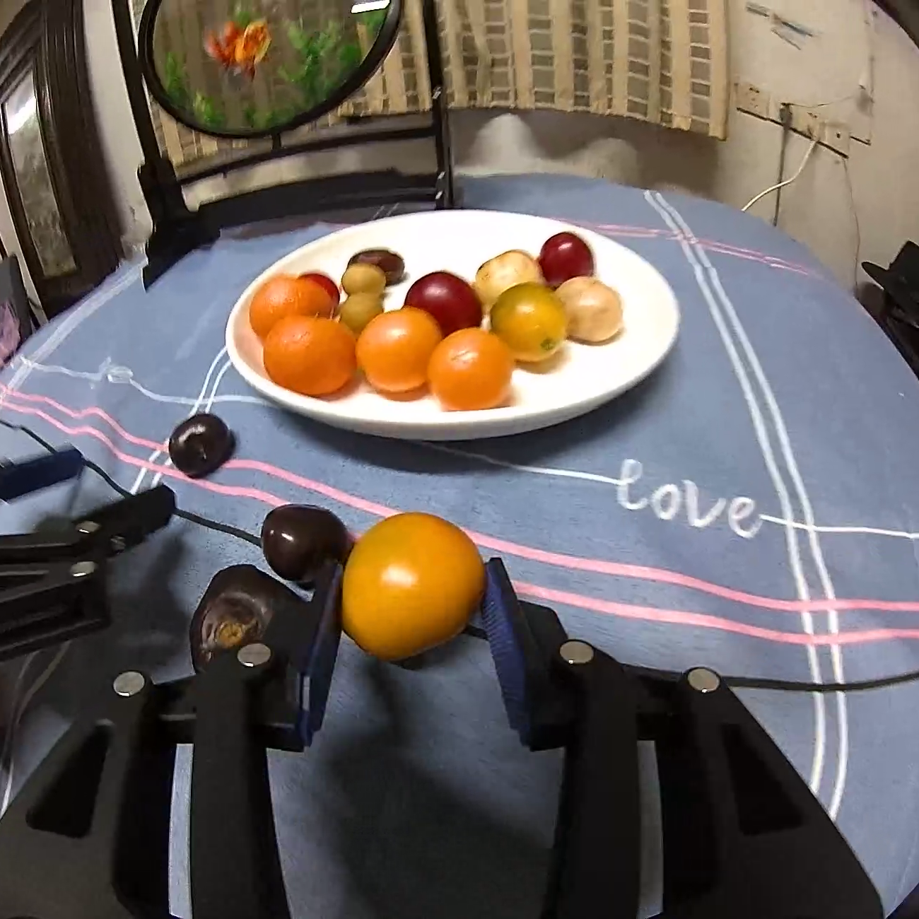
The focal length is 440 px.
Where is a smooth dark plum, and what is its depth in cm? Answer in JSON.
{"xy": [306, 541], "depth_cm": 13.6}
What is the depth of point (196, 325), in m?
0.292
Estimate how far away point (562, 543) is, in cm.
14.6
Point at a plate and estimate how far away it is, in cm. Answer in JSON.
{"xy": [458, 425], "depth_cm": 14.6}
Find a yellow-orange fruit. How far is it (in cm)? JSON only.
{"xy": [412, 587], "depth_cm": 10.3}
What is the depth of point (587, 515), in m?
0.151
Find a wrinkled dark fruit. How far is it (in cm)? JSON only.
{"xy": [235, 616], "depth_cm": 12.0}
